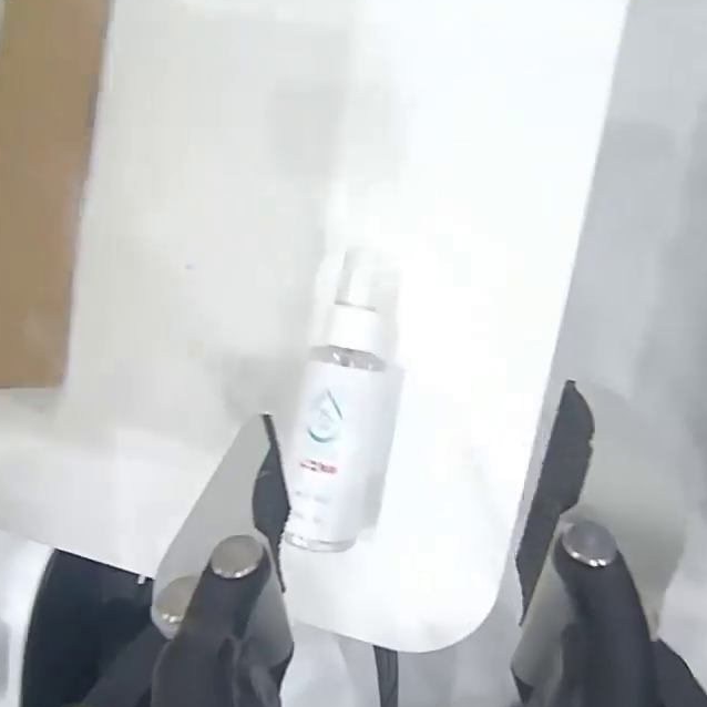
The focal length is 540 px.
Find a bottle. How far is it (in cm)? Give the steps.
Location: (344, 383)
Opposite edges: (313, 550), (370, 262)
Size in pixels = sqrt((370 - 313)^2 + (550 - 262)^2) = 294 px
Physical size: about 13.7 cm
Distance from the camera = focal length * physical size / size in pixels = 540 * 13.7 / 294 = 25.2 cm
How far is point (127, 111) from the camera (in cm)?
28.3
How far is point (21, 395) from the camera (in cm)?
31.3
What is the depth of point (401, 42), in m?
0.254
